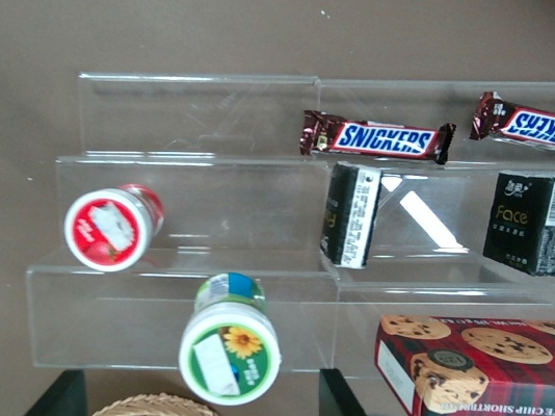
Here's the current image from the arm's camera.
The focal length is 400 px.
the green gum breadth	5.3 centimetres
